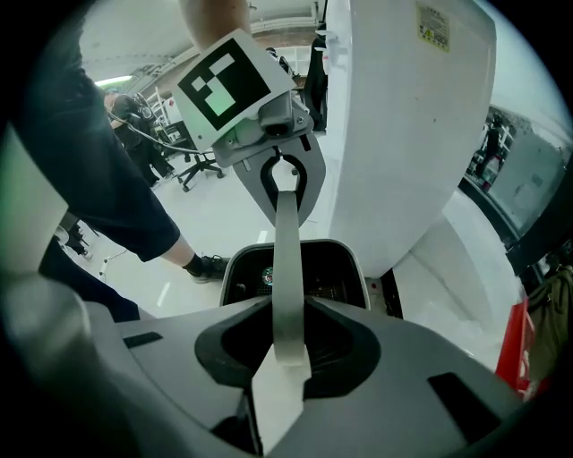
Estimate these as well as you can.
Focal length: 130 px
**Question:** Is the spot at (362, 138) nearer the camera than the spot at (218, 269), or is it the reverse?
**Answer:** spot at (362, 138)

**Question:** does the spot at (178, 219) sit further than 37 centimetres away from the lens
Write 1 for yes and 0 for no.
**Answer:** 1

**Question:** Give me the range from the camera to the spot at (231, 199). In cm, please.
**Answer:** 97.7

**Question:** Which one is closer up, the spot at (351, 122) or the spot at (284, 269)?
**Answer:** spot at (284, 269)

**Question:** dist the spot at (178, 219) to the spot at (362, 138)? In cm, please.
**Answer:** 126.5

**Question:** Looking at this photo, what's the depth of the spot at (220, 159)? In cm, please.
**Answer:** 12.5

